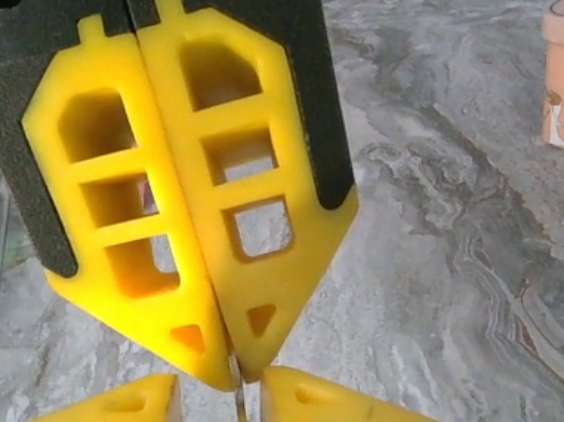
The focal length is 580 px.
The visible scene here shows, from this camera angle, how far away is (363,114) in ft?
1.49

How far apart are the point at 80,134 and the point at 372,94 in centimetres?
41.6

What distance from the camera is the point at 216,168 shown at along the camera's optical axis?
0.09m

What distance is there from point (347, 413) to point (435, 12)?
57.0 centimetres

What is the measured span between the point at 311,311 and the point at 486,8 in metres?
0.40

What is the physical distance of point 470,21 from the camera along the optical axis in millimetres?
547

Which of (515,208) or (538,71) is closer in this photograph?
(515,208)

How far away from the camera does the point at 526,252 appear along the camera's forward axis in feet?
1.03

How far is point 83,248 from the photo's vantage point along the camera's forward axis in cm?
8.7

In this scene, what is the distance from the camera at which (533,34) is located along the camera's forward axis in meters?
0.50

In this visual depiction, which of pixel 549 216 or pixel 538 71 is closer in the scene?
pixel 549 216

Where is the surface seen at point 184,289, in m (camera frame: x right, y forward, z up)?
(-0.016, 0.091, -0.012)

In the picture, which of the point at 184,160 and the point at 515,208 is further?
the point at 515,208

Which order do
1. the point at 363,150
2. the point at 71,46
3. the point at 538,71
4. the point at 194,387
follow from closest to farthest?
the point at 71,46, the point at 194,387, the point at 363,150, the point at 538,71

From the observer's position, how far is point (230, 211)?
0.09 metres

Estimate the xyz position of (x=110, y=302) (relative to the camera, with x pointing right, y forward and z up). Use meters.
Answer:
(-0.027, 0.090, -0.015)

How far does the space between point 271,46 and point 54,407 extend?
0.27m

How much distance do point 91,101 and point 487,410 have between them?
0.741ft

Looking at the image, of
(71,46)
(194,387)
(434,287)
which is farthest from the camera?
(434,287)

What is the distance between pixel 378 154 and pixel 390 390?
0.19 m

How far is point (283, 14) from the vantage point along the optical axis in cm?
7.9

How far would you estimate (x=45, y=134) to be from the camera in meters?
0.08

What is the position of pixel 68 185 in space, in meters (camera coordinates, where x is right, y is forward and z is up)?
(-0.032, 0.083, 0.004)
